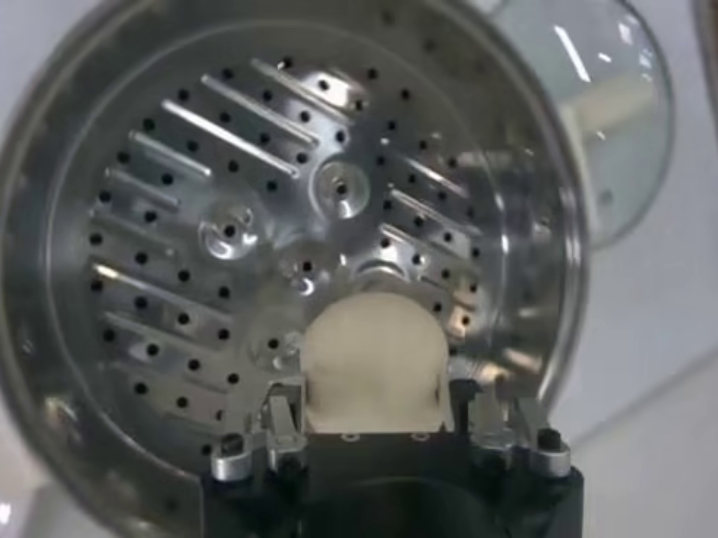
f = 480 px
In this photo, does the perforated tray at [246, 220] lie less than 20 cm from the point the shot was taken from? no
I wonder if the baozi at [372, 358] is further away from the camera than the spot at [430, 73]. no
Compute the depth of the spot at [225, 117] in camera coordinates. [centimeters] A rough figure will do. 28
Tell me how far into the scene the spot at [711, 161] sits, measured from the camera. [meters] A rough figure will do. 0.61
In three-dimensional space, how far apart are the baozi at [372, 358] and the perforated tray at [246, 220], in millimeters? 113
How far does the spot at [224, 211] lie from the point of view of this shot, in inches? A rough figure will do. 11
